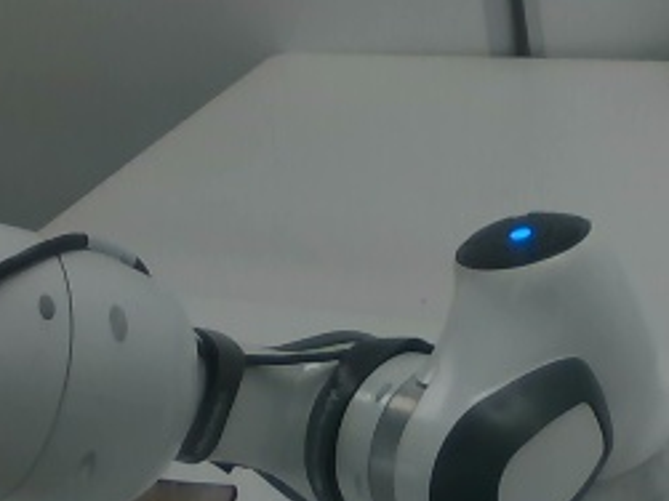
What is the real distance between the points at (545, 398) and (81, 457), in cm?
25.0
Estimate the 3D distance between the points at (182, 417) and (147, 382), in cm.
2.7
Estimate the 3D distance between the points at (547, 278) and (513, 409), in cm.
6.7
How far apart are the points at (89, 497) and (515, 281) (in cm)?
24.9
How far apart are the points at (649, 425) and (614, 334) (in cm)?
6.0
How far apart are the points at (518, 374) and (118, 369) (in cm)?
23.3
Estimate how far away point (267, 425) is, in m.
0.820
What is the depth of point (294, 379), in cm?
82.9
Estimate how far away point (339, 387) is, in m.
0.818
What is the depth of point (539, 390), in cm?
77.0
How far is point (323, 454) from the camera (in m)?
0.815
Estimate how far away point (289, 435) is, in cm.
82.9
